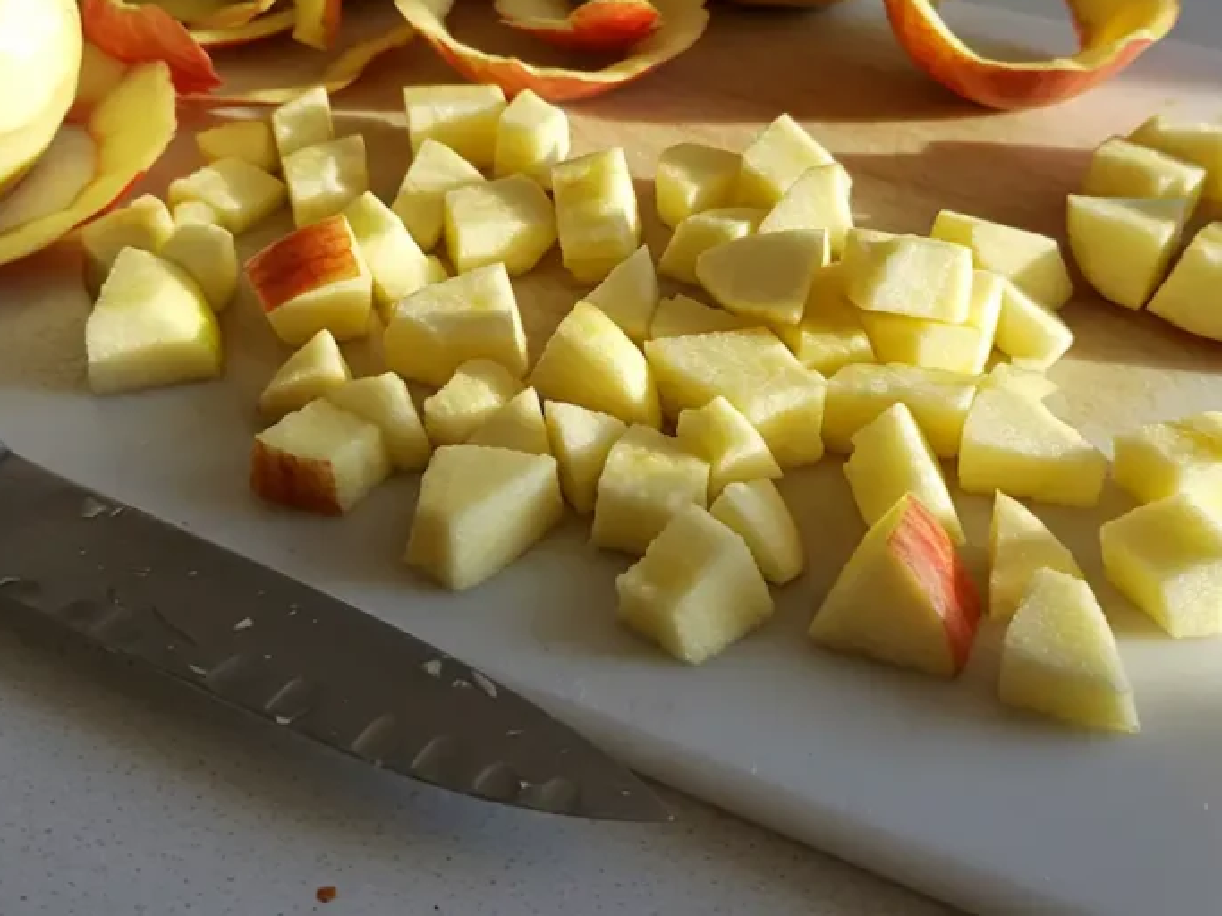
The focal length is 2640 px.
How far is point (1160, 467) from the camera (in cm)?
51.6
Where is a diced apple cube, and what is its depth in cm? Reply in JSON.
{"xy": [904, 596], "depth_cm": 48.5}
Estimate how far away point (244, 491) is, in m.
0.530
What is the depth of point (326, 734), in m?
0.472
